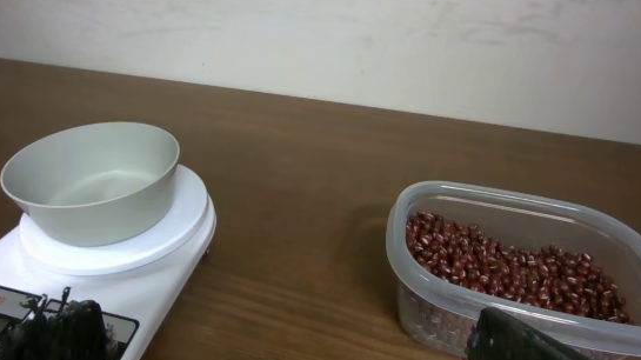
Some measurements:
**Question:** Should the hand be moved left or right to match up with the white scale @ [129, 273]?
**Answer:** left

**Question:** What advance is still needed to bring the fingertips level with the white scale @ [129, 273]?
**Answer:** ~15 centimetres

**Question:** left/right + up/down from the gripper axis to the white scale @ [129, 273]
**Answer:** left 12 centimetres, then down 10 centimetres

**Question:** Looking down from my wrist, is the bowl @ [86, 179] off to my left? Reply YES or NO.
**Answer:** YES

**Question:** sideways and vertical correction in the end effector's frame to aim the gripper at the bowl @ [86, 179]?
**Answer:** left 18 centimetres, then down 6 centimetres

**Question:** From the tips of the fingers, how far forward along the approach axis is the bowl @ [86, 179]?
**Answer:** ~23 centimetres

